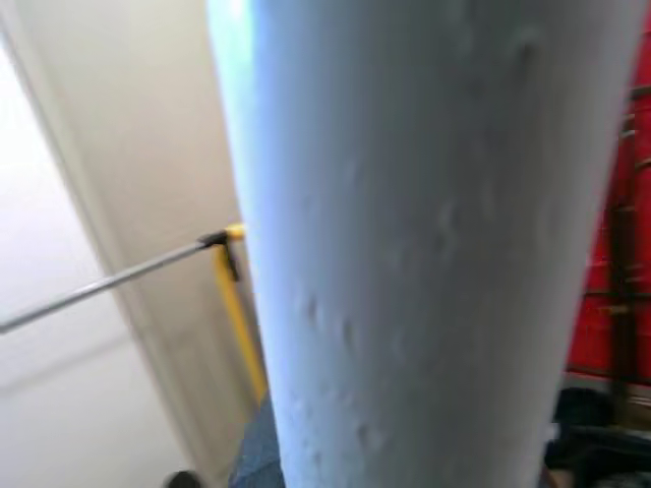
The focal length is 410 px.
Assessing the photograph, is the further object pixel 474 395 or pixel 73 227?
pixel 73 227

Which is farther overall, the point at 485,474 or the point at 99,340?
the point at 99,340

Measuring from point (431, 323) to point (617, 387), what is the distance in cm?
103.6

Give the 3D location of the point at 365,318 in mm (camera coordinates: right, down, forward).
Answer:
(7, 13, 68)

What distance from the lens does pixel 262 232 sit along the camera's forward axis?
0.243 ft

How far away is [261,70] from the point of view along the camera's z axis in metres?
0.062

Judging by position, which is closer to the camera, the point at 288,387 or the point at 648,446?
the point at 288,387

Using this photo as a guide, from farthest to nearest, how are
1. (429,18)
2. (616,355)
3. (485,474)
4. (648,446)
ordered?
(616,355)
(648,446)
(485,474)
(429,18)

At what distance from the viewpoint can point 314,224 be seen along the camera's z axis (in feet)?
0.219

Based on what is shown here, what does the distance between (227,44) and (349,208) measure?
32 mm

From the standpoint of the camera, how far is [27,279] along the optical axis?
2.673 ft

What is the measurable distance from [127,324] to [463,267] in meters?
1.017

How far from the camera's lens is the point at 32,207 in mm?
825

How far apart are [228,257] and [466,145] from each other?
32.75 inches

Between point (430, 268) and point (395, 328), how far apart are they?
0.012 metres

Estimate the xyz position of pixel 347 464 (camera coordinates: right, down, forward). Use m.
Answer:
(0.004, 0.043, 0.078)

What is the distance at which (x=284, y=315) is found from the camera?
7.7cm

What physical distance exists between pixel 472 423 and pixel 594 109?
0.184ft

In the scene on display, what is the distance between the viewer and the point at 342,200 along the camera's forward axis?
0.063 metres

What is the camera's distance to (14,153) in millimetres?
809

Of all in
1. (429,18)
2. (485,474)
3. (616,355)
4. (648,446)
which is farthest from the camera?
(616,355)

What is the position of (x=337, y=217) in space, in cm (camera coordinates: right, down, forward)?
(0.2, -0.4, 6.5)

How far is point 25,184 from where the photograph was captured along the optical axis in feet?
2.689
